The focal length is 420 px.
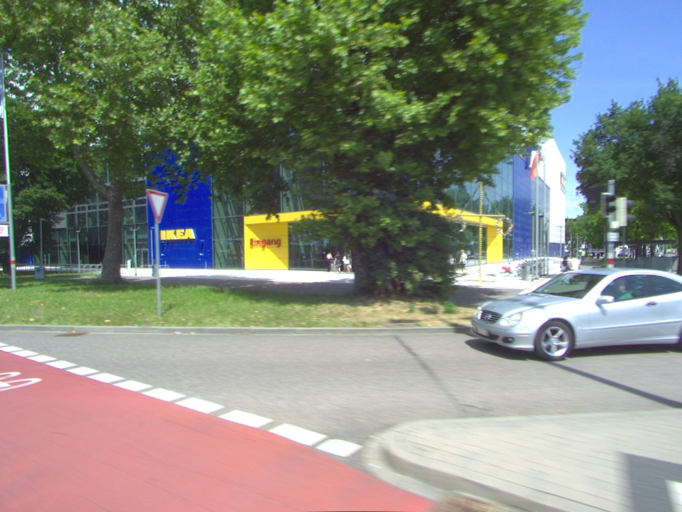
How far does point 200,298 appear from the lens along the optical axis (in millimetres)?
13138

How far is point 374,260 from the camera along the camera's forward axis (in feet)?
40.9

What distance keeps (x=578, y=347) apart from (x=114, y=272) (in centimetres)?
2133

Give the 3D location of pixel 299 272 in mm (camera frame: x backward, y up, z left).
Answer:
(-37247, -1369, 3683)

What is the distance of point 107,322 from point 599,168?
81.2ft

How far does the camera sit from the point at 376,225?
11.2 m

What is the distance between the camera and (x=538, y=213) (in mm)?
26857

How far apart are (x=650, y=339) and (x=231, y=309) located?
359 inches

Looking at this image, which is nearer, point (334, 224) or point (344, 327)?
point (344, 327)

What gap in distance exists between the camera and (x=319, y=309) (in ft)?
36.7

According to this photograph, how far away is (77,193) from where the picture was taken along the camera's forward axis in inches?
1795

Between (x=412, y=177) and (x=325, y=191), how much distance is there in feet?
8.24

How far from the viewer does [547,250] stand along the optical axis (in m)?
32.2

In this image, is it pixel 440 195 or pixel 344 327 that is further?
pixel 440 195

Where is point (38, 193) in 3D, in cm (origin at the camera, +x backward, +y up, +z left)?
(-4407, 615, 3098)

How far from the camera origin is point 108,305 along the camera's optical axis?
11686mm

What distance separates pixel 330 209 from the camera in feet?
38.2

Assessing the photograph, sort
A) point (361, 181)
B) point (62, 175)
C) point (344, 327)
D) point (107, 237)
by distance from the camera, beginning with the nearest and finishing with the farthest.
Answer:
point (344, 327) → point (361, 181) → point (107, 237) → point (62, 175)

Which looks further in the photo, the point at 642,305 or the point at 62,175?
the point at 62,175

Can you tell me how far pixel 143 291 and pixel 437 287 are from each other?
10.8 m

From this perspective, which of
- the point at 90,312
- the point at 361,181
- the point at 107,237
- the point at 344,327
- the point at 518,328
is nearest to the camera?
the point at 518,328

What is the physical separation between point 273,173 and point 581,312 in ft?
35.9

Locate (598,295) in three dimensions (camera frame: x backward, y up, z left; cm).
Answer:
(-669, -61, -422)
